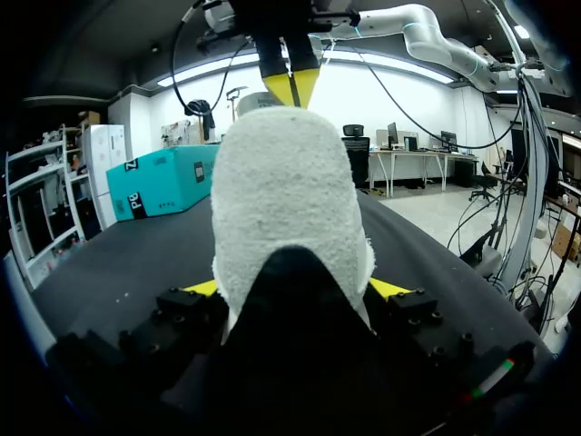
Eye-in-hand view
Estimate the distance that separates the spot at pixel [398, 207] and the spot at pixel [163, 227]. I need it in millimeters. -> 2560 mm
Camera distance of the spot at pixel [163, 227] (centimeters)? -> 32 cm
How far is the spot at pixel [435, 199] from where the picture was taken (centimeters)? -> 243 cm
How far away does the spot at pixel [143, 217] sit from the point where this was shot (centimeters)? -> 39 cm
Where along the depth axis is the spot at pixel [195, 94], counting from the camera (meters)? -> 2.65 m
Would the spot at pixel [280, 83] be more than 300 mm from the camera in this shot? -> no
